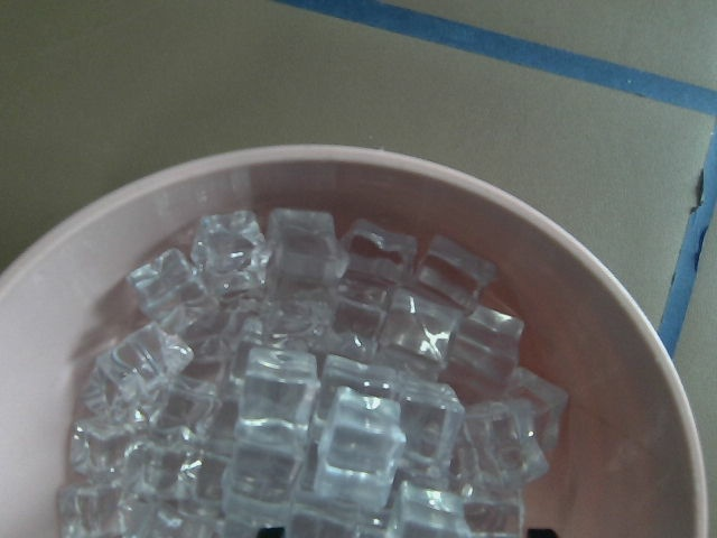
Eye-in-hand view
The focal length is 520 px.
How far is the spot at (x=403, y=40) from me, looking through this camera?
21.4 cm
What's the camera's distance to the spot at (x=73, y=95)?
20.9 cm
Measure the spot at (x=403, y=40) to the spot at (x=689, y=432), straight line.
17.2 cm
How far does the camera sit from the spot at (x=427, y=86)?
21.6 cm
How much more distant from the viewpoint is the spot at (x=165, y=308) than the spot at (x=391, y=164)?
4.6 cm
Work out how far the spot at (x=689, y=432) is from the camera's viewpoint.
13.1 cm
